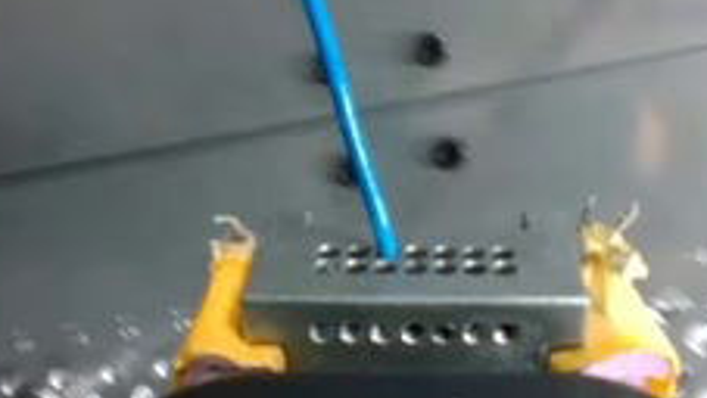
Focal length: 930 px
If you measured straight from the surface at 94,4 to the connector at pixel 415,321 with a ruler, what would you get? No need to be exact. Approx. 0.21 m.
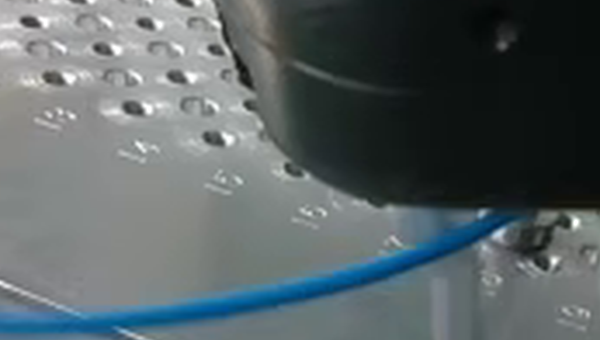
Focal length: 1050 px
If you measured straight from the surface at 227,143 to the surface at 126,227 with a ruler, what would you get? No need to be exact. Approx. 0.04 m.
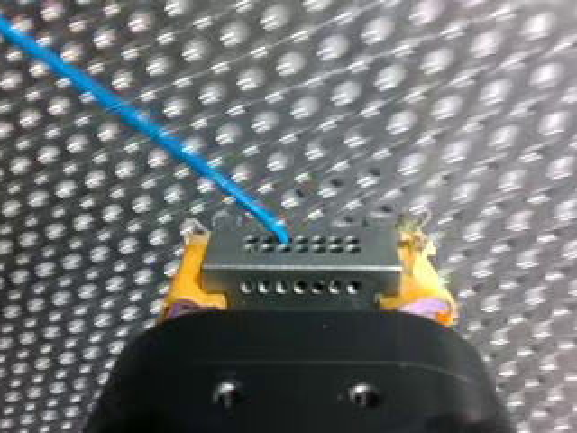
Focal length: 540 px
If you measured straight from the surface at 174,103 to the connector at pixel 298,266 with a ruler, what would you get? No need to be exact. Approx. 0.16 m.
